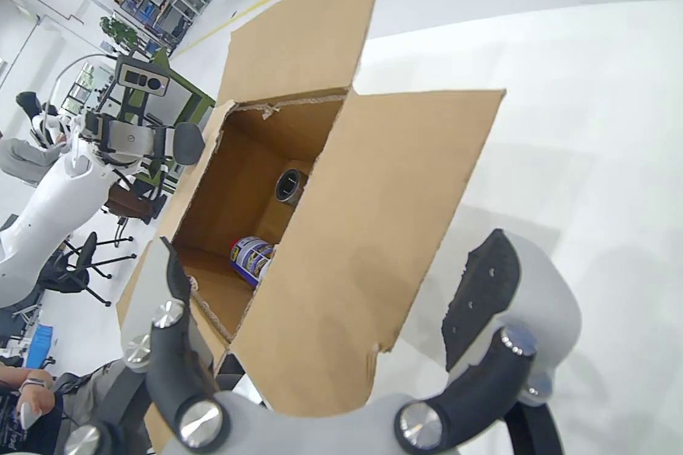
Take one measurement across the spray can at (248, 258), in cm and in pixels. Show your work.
Physical size ≈ 5.8 cm
Edges: (240, 274), (260, 239)
Size in the image = √((260 − 240)² + (274 − 239)²) = 40 px
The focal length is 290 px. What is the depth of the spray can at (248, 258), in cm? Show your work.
Distance from the camera = focal length × physical size ÷ size in the image = 290 × 5.8 ÷ 40 = 42.0 cm
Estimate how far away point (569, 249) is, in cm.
23.0
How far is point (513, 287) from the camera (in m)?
0.073
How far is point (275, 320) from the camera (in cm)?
20.4
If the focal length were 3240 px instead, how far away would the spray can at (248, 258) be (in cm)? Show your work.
Distance from the camera = focal length × physical size ÷ size in the image = 3240 × 5.8 ÷ 40 = 469.8 cm
